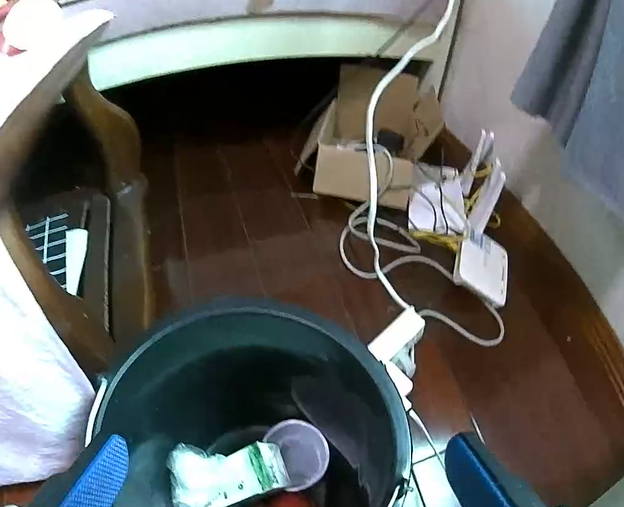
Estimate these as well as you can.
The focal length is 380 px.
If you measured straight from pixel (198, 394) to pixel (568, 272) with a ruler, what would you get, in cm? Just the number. 69
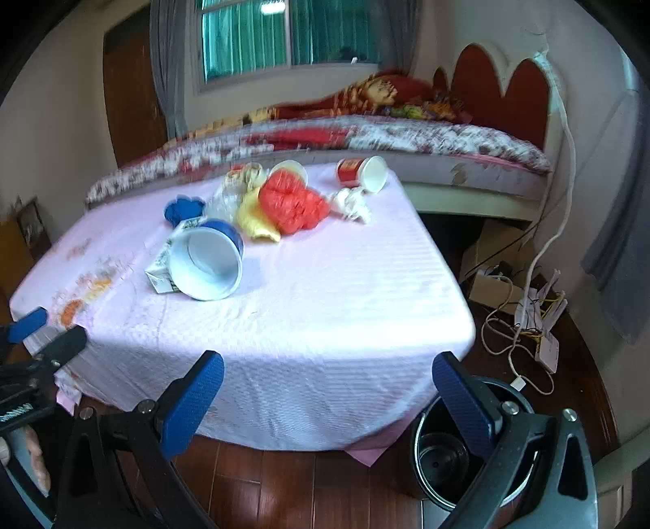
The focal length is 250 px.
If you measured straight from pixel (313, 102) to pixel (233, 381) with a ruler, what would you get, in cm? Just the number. 177
